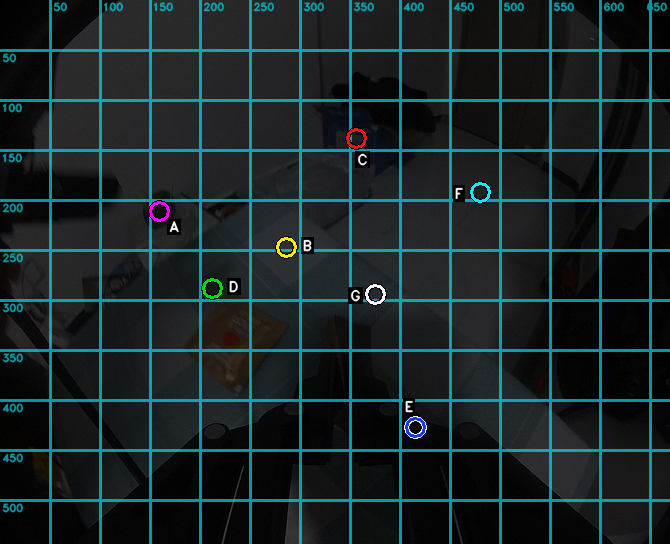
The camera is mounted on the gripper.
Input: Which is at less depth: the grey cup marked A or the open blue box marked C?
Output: That's the grey cup.
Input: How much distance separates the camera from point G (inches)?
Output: Somewhere near 8 in.
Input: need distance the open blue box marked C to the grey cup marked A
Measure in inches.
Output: Approximately 33 in.
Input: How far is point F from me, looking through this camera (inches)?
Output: Its depth is about 43 in.
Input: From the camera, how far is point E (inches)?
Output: I'd say 3 in.
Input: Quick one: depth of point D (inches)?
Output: The depth is 8 in.
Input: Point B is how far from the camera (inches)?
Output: Estimated at 9 in.
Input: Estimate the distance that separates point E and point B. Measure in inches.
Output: Close to 8 in.
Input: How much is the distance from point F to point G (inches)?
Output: approx 48 in
